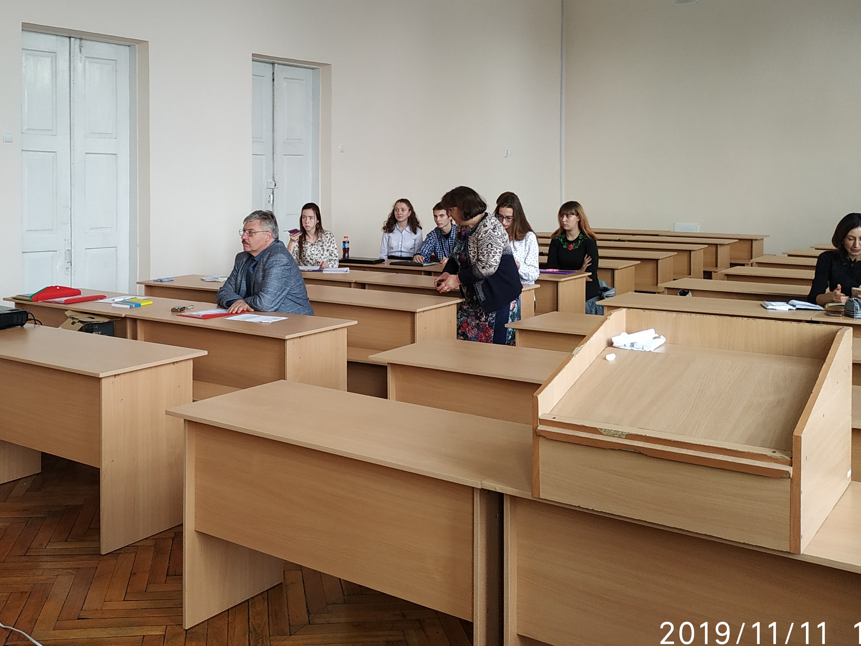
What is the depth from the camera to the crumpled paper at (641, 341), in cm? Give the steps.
Opposite edges: (611, 340), (665, 340)
Real span across the view ≈ 15.2 cm
Apparent span = 665 - 611 = 54 px
Focal length ≈ 900 px
Distance from the camera = focal length × real span / apparent span = 900 × 15.2 / 54 = 253.3 cm
